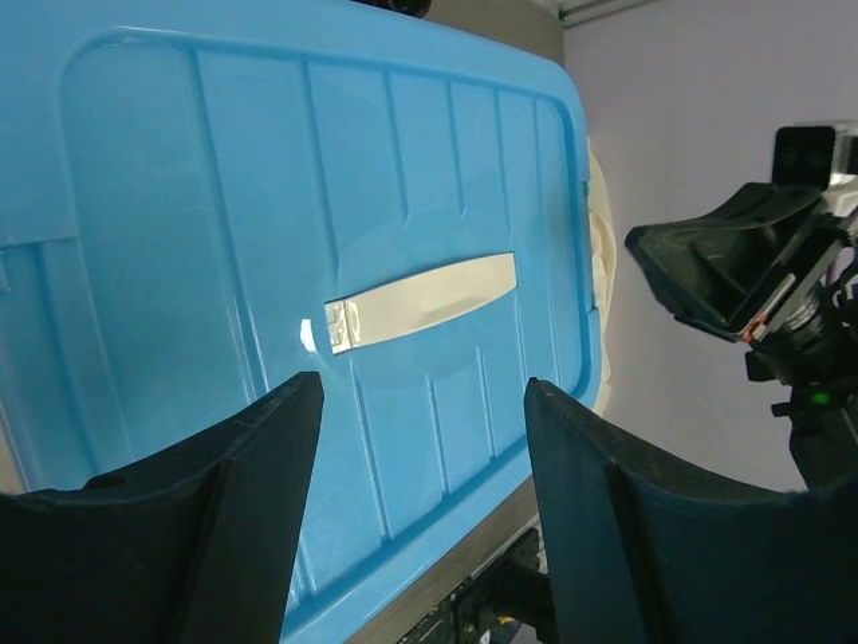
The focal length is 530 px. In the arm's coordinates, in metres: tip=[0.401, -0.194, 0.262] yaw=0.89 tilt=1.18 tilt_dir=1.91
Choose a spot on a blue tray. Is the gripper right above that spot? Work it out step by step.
Blue tray: at (221, 167)
Going straight down, the gripper lands at: (289, 373)
Gap right in the image ≈ -0.030 m
Gap up in the image ≈ 0.066 m
Image right, in the arm's axes = (cos(yaw), sin(yaw)) = (cos(0.89), sin(0.89)) = (0.629, 0.777)
Image up, in the arm's axes = (-sin(yaw), cos(yaw)) = (-0.777, 0.629)
Move = gap right × image right + gap up × image up = -0.030 × (0.629, 0.777) + 0.066 × (-0.777, 0.629) = (-0.070, 0.018) m
Target = tip + move = (0.401, -0.194) + (-0.070, 0.018) = (0.331, -0.176) m
Distance to move = √((-0.070)² + 0.018²) = 0.072 m
Lined up (within 0.02 m)? 0.072 ≥ 0.02, so no
